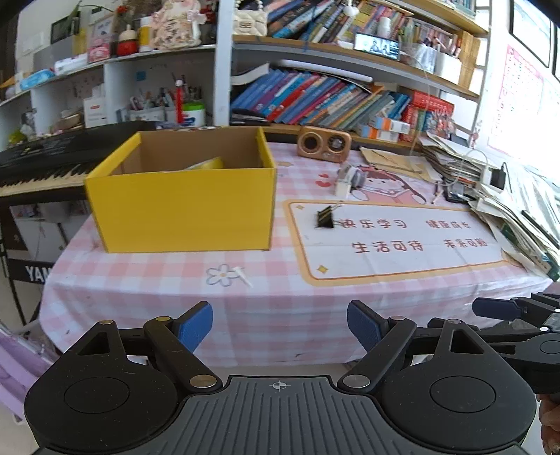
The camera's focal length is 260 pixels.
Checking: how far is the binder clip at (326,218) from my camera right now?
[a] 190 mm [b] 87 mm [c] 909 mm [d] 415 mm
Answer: d
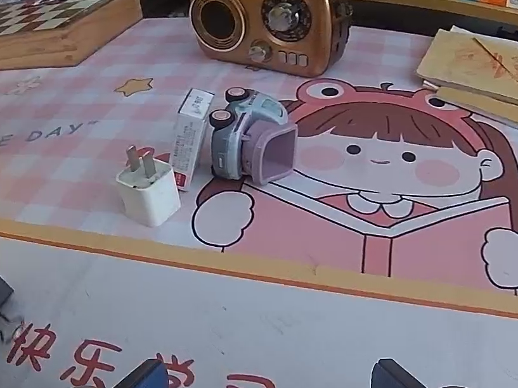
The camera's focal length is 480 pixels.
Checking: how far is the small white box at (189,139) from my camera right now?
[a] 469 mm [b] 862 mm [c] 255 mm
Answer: c
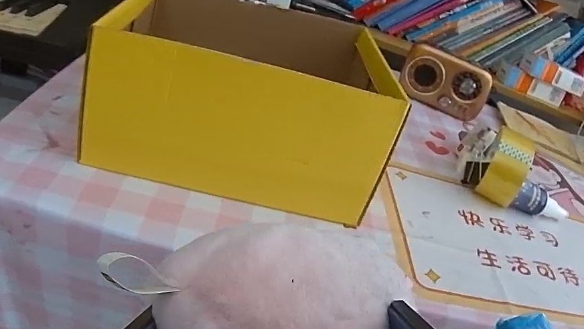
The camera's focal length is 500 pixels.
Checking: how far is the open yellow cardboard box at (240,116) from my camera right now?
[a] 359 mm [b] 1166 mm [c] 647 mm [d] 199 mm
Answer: a
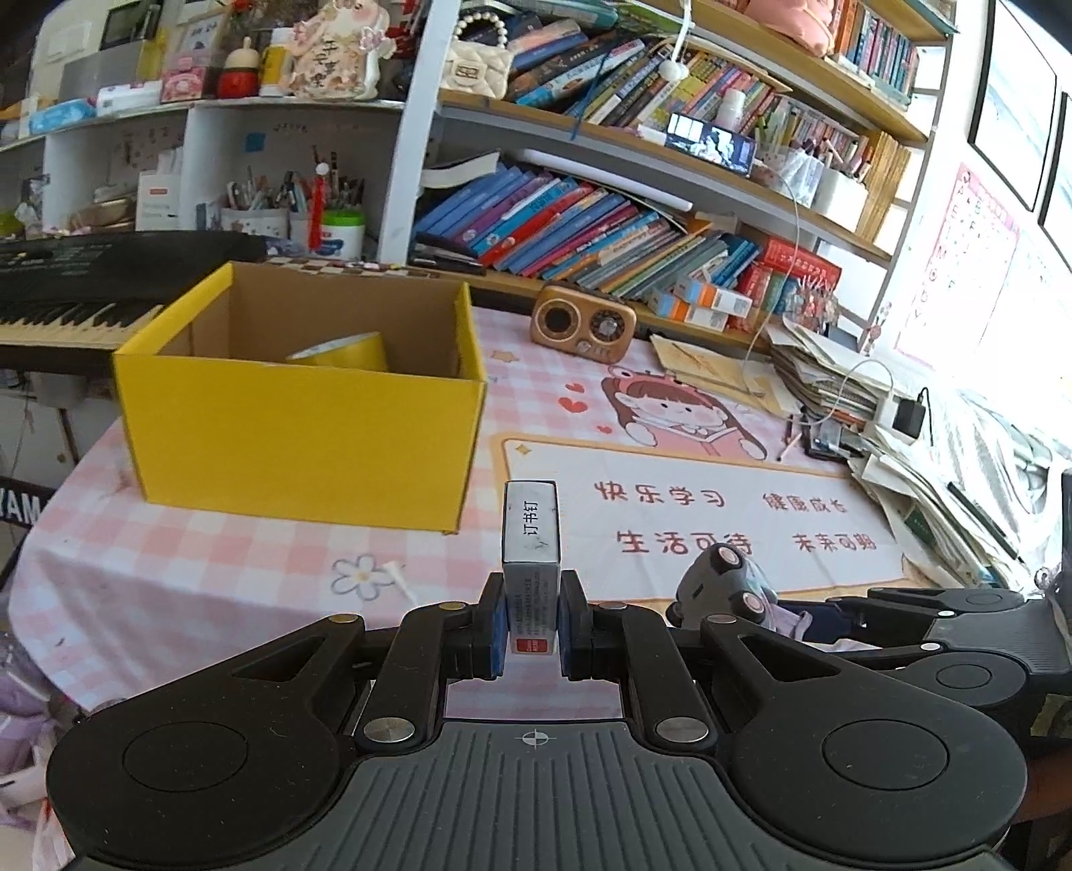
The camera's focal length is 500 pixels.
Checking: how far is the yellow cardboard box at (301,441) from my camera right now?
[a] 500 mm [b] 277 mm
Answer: b
